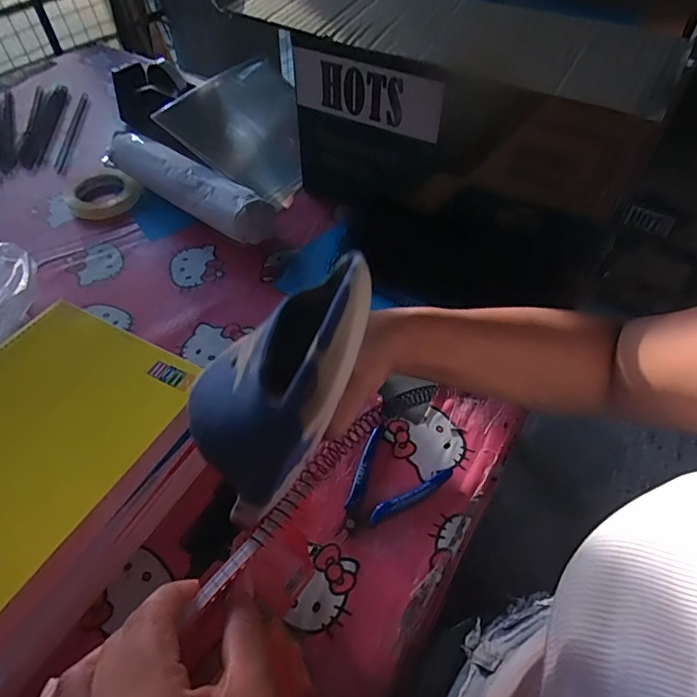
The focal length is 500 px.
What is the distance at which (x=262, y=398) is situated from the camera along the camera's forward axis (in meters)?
0.193

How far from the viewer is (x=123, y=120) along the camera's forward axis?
3.140 ft

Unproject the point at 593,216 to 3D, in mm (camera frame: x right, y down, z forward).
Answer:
(298, -160, 610)

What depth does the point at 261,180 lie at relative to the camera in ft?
2.794

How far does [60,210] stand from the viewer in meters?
0.785

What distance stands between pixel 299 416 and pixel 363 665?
0.304m

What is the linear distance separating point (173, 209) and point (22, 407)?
0.438 metres

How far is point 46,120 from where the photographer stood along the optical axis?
966mm

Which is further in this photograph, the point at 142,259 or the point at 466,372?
the point at 142,259

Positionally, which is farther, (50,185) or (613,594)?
(50,185)

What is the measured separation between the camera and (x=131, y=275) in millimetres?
688

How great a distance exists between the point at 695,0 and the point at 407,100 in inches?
18.40

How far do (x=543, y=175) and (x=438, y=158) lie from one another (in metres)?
0.130

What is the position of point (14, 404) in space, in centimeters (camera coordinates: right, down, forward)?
(-28.4, 4.7, 42.7)

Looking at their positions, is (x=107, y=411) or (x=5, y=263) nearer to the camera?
(x=107, y=411)

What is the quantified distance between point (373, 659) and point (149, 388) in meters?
0.294

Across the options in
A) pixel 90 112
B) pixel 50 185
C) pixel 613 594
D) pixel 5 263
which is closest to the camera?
pixel 613 594

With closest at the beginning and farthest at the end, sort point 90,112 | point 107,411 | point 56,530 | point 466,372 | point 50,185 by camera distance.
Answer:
point 466,372
point 56,530
point 107,411
point 50,185
point 90,112

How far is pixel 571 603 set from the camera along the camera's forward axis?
201 millimetres

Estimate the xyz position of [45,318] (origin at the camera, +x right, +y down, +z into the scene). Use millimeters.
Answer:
(-287, -29, 476)

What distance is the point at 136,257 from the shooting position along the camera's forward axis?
2.336ft

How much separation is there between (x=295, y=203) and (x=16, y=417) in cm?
49.3

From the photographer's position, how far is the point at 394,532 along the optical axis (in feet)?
1.497
